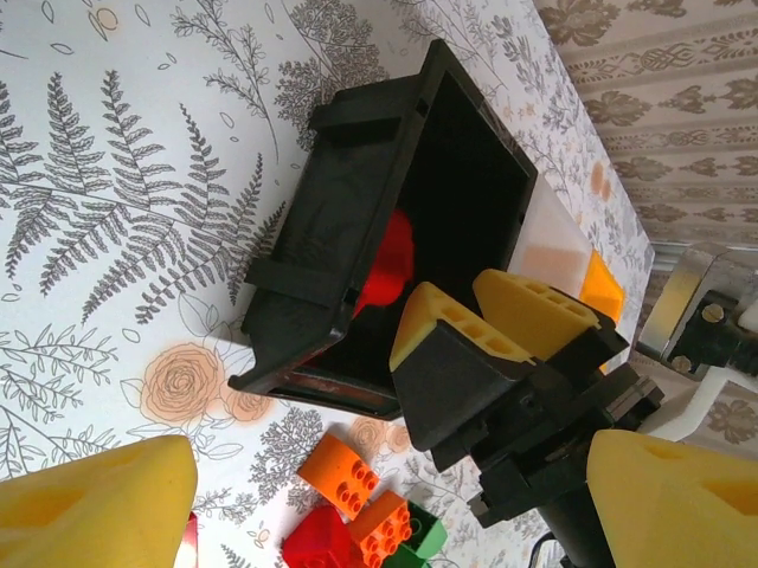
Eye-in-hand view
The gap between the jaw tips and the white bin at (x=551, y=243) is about 0.261 meters.
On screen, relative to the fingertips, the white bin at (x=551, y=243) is higher.
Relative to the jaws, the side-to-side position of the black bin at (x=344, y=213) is 0.020 meters to the left.
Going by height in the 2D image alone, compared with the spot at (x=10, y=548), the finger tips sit higher.
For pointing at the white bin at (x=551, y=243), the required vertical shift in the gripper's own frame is down.
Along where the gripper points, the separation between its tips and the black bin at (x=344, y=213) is 0.135 meters.
